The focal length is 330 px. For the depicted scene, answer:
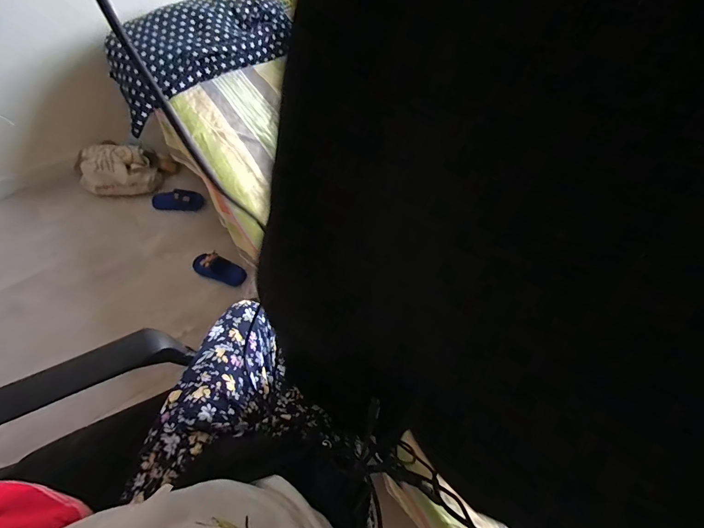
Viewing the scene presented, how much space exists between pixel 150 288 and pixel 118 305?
12.1 centimetres

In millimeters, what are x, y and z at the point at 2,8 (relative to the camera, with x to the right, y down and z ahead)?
(-817, -595, 771)

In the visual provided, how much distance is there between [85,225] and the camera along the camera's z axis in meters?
1.336

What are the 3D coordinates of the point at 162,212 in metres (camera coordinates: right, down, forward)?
(-0.804, -0.218, 1.397)

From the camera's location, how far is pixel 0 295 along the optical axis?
110.9 centimetres

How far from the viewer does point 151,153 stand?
1.360 m

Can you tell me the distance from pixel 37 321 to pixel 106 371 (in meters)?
0.972

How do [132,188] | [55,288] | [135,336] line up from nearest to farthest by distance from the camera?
[135,336] < [55,288] < [132,188]

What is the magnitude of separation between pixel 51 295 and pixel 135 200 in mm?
462

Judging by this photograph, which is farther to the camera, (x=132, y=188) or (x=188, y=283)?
(x=132, y=188)

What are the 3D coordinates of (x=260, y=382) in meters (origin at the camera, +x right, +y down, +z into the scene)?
(-0.172, 0.216, 0.613)

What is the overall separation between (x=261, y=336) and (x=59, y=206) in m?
1.288

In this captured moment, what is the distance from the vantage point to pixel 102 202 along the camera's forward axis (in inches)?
53.88

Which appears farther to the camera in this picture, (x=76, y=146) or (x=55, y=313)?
(x=76, y=146)

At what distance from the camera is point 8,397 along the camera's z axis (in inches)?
17.79

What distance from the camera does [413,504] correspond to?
0.690 m

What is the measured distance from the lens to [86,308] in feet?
3.977

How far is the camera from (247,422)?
1.833 ft

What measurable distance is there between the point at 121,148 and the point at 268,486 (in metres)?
1.447

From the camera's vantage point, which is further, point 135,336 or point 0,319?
point 0,319

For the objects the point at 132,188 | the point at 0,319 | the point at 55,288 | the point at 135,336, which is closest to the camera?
the point at 135,336

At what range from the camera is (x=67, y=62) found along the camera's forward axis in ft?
3.494

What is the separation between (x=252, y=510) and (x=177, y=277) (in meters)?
1.066
